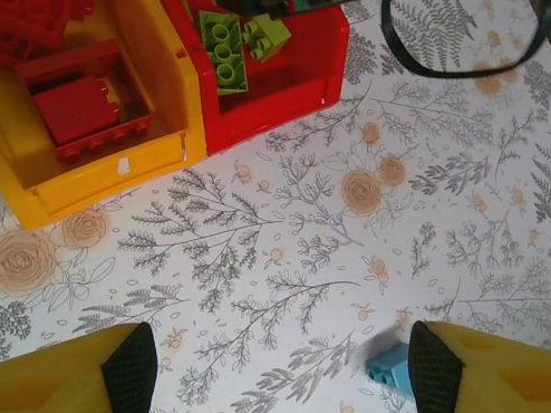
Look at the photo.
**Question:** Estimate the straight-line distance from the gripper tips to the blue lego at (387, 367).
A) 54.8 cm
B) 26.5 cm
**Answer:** B

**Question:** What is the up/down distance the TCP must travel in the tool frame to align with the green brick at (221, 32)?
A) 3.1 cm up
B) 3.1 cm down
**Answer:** A

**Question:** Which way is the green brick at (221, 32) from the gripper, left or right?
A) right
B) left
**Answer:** B

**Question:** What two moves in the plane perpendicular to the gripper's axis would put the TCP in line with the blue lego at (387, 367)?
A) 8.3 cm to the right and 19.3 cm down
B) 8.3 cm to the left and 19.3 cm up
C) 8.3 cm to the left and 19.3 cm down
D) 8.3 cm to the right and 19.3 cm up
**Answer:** A

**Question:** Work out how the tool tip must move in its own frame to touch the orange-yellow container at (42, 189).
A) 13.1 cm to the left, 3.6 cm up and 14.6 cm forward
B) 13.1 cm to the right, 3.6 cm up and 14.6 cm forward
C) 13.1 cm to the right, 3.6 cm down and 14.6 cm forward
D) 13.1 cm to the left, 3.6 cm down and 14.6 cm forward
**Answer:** D

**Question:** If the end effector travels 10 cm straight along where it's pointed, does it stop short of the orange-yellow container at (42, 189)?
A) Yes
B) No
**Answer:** A

